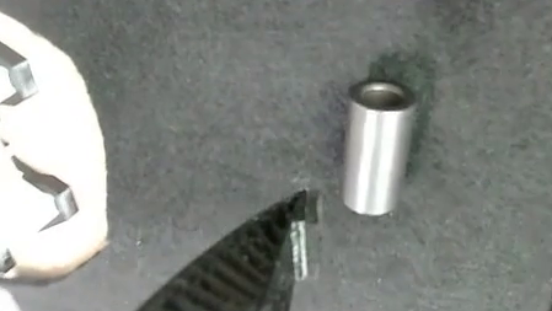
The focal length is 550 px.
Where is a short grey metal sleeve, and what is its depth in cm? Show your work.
Position in the image: (380, 145)
Edges: (372, 216), (384, 80)
Span in the image = sqrt((384 - 372)^2 + (216 - 80)^2) = 137 px
Actual span: about 3.8 cm
Distance from the camera = focal length * actual span / span in the image = 550 * 3.8 / 137 = 15.3 cm
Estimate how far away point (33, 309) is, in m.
0.269
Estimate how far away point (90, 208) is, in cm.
21.7
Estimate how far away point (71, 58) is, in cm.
18.2
